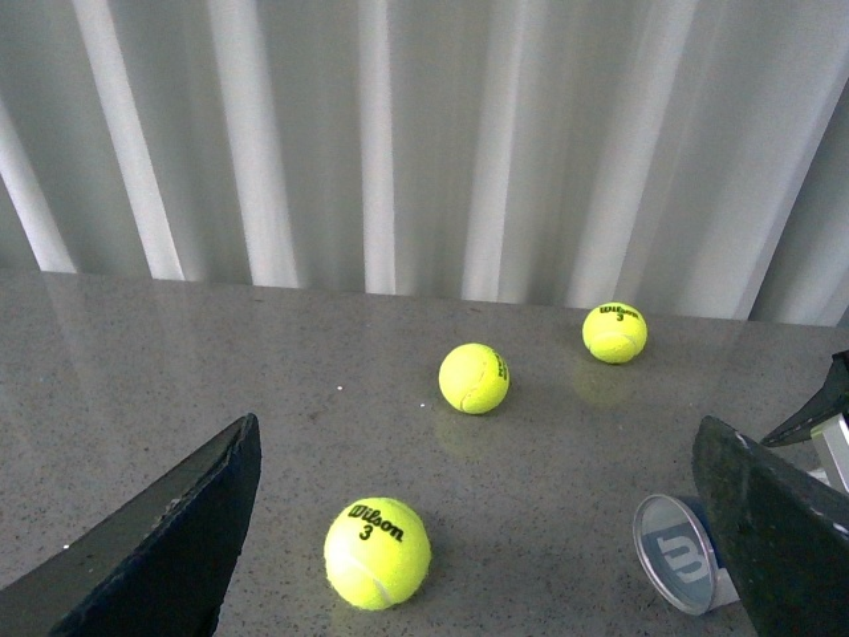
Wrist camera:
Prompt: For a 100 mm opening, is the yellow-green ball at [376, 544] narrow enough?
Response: yep

